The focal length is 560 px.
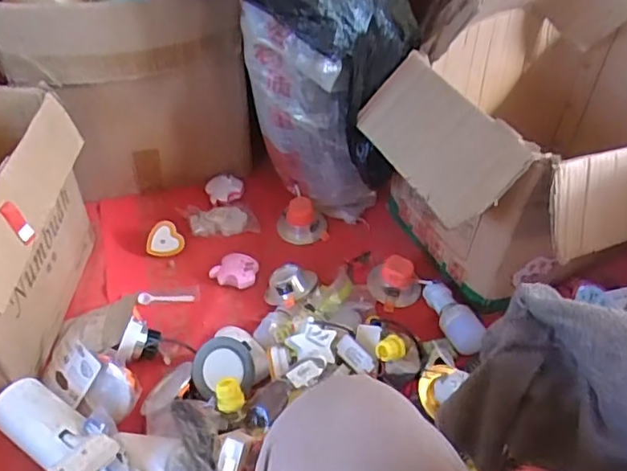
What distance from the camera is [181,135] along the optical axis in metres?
1.14

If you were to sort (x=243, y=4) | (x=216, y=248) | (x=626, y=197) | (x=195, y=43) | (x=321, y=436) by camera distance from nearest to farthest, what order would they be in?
(x=321, y=436), (x=626, y=197), (x=243, y=4), (x=195, y=43), (x=216, y=248)

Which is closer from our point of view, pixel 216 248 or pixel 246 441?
pixel 246 441

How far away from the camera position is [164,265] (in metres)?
1.07

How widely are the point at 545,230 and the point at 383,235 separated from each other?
1.158 ft

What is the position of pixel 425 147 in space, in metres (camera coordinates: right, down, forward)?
(0.165, -0.130, 0.833)

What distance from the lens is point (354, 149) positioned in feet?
3.33

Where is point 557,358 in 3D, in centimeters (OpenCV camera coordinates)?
(20.6, 10.4, 47.7)

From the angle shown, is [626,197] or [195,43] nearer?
[626,197]

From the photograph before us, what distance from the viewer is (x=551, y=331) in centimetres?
48.2

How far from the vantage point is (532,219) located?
826mm

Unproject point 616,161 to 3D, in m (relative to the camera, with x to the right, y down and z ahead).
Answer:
(0.398, -0.097, 0.742)

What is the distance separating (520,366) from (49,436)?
2.028ft

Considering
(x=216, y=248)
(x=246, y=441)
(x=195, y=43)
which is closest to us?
(x=246, y=441)

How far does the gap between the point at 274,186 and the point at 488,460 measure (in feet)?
2.49

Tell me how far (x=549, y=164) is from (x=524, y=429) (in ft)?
1.29

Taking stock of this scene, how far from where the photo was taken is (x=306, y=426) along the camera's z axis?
36.5cm

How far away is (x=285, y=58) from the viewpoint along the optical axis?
873mm

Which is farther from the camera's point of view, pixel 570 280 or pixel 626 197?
pixel 570 280

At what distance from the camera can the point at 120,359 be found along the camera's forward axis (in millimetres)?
873

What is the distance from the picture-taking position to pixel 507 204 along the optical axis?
30.90 inches

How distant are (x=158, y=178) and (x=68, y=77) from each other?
0.30 meters

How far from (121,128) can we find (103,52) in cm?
15.3
